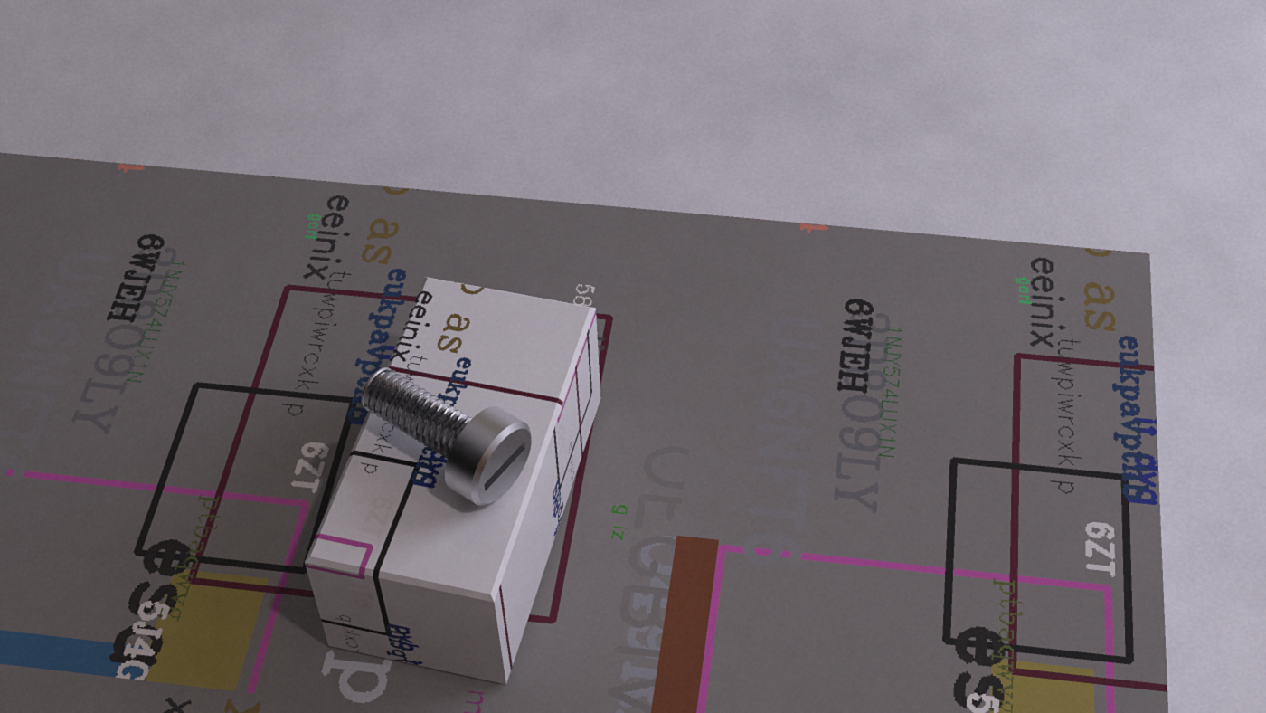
Question: Could you figure out which of the bolt at (454, 435) and pixel (860, 396) is farther away?
Answer: Pixel (860, 396)

Question: Could you figure out which of pixel (792, 278) and the box at (429, 539) is farther away?
Answer: Pixel (792, 278)

Question: What's the camera depth reading for pixel (1258, 65) (centimetres)?
Answer: 45.4 cm

Question: I want to know how far pixel (599, 178) is from the camera. Answer in centimetres.
Answer: 43.5 cm

Question: From the viewpoint of this shot, is pixel (53, 162) under 20 cm away?
Answer: No

